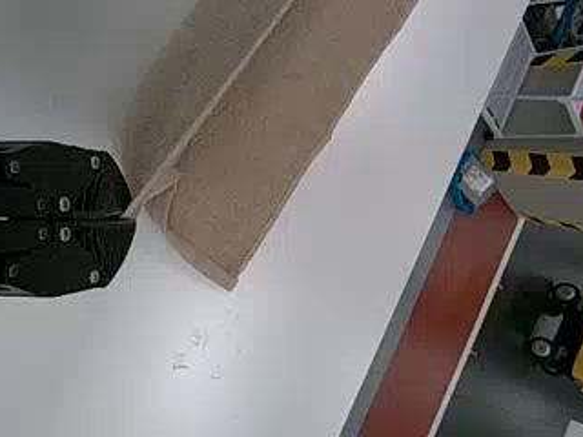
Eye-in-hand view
[request] Could you estimate how far the spot at (x=407, y=106) is from the camera (cm)? Answer in a sentence.
[reply] The distance from the camera to the spot at (x=407, y=106) is 53.6 cm.
[request] How far is the spot at (x=168, y=332) to the spot at (x=336, y=410) (cm)? Answer in a sentence.
[reply] Going straight from the spot at (x=168, y=332) to the spot at (x=336, y=410) covers 31.7 cm.
[request] The spot at (x=412, y=359) is how far from the camera (cm)? Answer in a sentence.
[reply] The distance between the camera and the spot at (x=412, y=359) comes out to 235.3 cm.
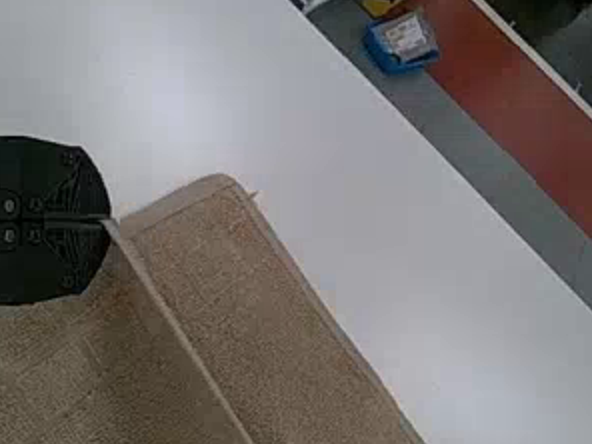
[request] Could you estimate how far the spot at (x=71, y=77) is from the camera (cm)? Answer in a sentence.
[reply] The distance from the camera to the spot at (x=71, y=77) is 26.8 cm.
[request] How far is the spot at (x=377, y=305) to the spot at (x=155, y=187) (cm)? Answer in a sentence.
[reply] Going straight from the spot at (x=377, y=305) to the spot at (x=155, y=187) covers 17.0 cm.
[request] The spot at (x=525, y=217) is how far from the camera (cm)? Answer in a sentence.
[reply] The distance between the camera and the spot at (x=525, y=217) comes out to 184.8 cm.
